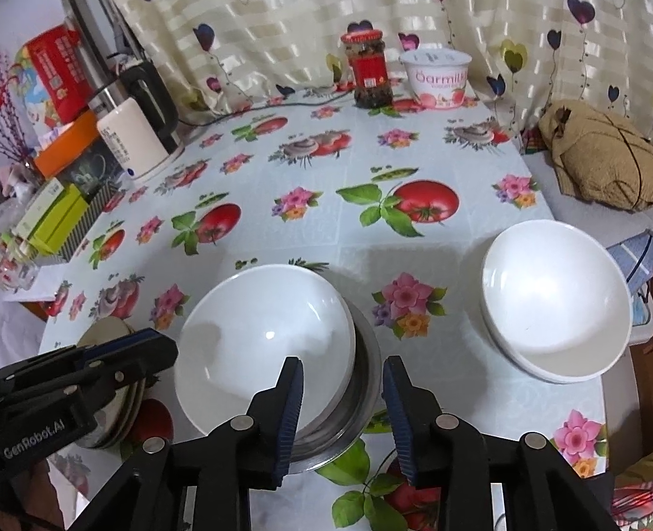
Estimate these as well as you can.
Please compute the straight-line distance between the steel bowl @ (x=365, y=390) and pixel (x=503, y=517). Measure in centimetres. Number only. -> 13.0
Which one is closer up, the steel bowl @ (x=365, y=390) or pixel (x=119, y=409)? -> steel bowl @ (x=365, y=390)
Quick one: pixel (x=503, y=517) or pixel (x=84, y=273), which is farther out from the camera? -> pixel (x=84, y=273)
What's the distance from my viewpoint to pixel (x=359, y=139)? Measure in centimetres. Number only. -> 39.0
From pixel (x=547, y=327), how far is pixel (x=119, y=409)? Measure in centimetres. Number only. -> 35.3
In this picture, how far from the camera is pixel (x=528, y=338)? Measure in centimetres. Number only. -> 17.4
